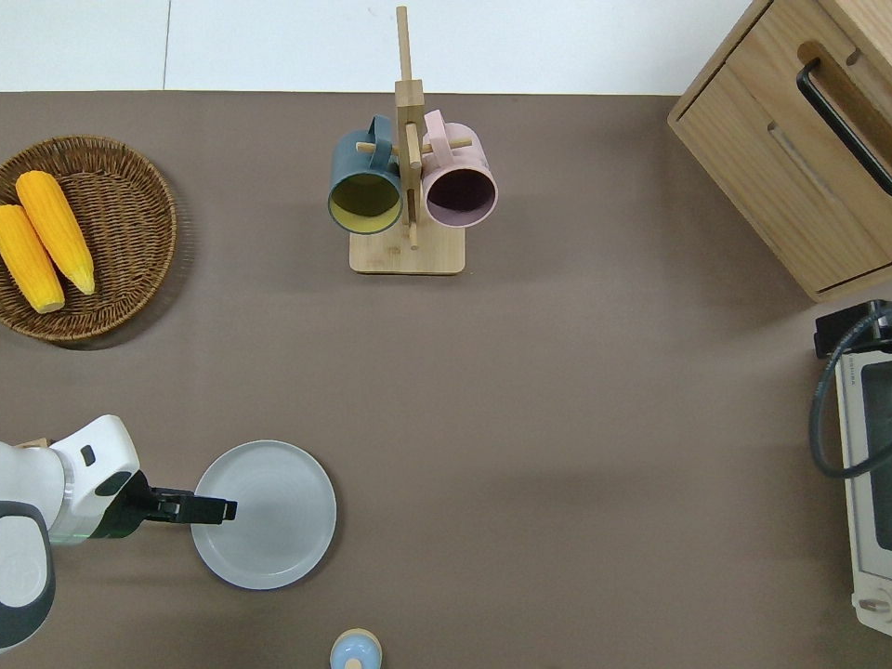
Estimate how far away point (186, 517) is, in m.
0.66
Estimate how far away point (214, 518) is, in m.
0.69
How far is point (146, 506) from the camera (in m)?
0.66
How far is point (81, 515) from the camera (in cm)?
58.3
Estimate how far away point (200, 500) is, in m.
0.68
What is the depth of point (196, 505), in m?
0.68
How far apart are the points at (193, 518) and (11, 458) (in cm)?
18.7
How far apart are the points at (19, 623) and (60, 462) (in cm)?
14.4
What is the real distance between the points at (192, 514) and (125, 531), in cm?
6.4
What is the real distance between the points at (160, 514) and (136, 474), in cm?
4.9
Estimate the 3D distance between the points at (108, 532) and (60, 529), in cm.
6.2
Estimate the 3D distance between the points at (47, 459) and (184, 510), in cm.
14.1
